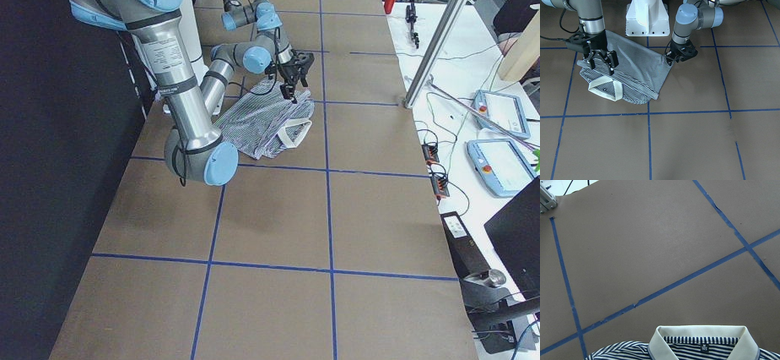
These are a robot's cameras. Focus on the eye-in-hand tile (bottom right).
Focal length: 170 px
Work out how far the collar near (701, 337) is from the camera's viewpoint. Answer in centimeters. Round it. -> Measured from the camera, the collar near (701, 337) is 31 centimeters away.
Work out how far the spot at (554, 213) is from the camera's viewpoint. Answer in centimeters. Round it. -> Measured from the camera, the spot at (554, 213) is 50 centimeters away.
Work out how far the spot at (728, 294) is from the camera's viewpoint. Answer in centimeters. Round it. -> Measured from the camera, the spot at (728, 294) is 34 centimeters away.
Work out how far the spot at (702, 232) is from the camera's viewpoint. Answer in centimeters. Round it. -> Measured from the camera, the spot at (702, 232) is 40 centimeters away.
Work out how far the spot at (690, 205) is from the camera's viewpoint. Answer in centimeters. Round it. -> Measured from the camera, the spot at (690, 205) is 43 centimeters away.
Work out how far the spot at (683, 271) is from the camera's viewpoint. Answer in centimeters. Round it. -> Measured from the camera, the spot at (683, 271) is 37 centimeters away.
